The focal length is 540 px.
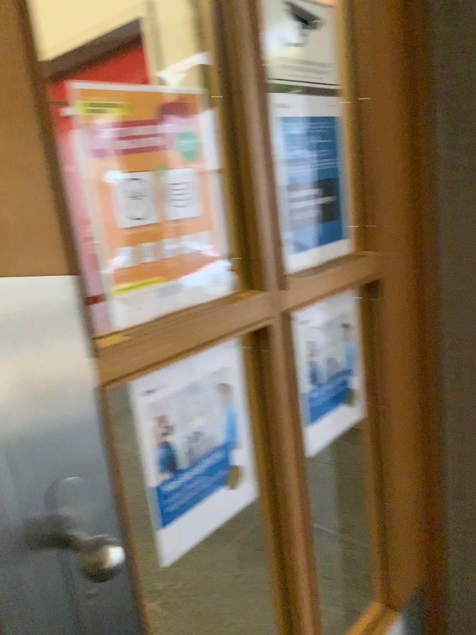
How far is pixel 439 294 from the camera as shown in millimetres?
1267

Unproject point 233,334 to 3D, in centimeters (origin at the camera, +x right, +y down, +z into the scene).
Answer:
(-1, 3, 82)

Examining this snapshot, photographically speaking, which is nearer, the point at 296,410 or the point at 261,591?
the point at 296,410

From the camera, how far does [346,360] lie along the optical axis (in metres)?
1.11

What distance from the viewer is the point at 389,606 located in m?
1.39

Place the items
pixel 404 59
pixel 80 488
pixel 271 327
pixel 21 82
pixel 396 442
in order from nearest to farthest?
pixel 21 82
pixel 80 488
pixel 271 327
pixel 404 59
pixel 396 442

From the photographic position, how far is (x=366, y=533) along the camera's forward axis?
157 centimetres

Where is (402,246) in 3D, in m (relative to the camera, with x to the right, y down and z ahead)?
(0.36, -0.15, 1.16)

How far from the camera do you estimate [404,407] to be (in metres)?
1.26

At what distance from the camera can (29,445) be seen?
24.0 inches

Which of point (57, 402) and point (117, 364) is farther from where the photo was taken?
point (117, 364)

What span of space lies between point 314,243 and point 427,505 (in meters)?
0.81

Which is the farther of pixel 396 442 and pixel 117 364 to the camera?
pixel 396 442

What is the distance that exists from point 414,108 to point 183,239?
68cm

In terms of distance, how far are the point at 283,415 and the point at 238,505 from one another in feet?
0.56

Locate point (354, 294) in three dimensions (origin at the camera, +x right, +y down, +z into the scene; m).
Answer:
(0.23, -0.05, 1.08)

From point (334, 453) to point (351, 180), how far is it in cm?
119

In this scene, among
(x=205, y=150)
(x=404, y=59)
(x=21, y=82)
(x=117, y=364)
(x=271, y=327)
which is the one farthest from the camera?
(x=404, y=59)

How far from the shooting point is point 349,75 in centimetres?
103

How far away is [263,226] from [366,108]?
0.40 m

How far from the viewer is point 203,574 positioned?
2.02 m

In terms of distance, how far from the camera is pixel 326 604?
1.85 metres

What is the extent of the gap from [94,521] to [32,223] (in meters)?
0.36
